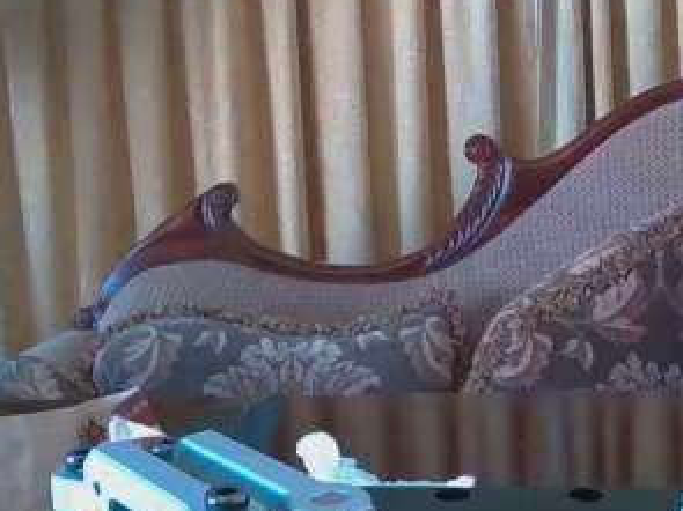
Of the pair the carton @ <21, 470> and point <313, 121>, the one farther out is point <313, 121>.
In terms of distance to the camera, between point <207, 26> and point <174, 354> the larger belongs to point <207, 26>.
The straight-line distance between point <313, 121> and the carton @ <21, 470> is seven feet.
From the viewpoint of this photo, point <309, 139> is eight feet away.
The z-distance from the camera to point <202, 107> is eight feet.
